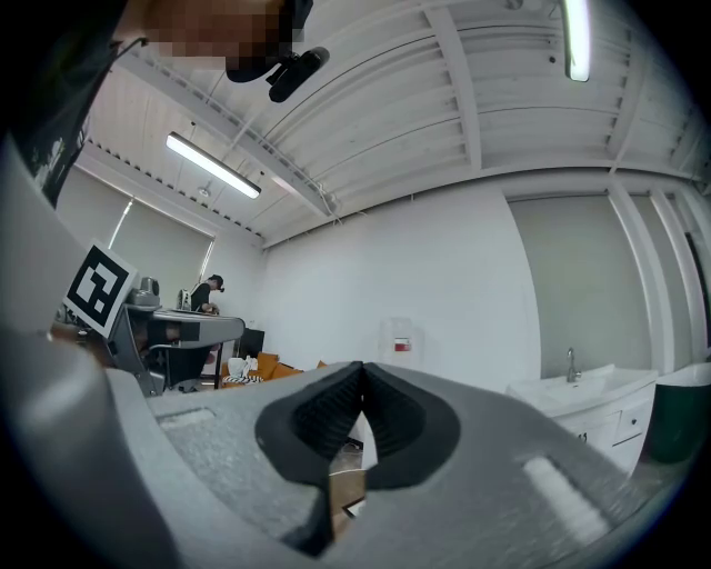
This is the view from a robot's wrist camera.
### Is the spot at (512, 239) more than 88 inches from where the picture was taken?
No

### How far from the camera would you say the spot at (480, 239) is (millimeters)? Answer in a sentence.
The spot at (480, 239) appears at a camera distance of 1313 millimeters.

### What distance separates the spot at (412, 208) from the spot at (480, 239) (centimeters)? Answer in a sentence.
The actual distance between the spot at (412, 208) and the spot at (480, 239) is close to 82.4 centimeters.

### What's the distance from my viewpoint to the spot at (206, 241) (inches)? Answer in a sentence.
The camera is separated from the spot at (206, 241) by 95.6 inches.

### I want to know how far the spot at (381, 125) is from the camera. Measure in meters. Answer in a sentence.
The depth of the spot at (381, 125) is 1.210 meters.

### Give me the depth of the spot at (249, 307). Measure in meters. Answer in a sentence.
The camera sees the spot at (249, 307) at a depth of 2.880 meters.

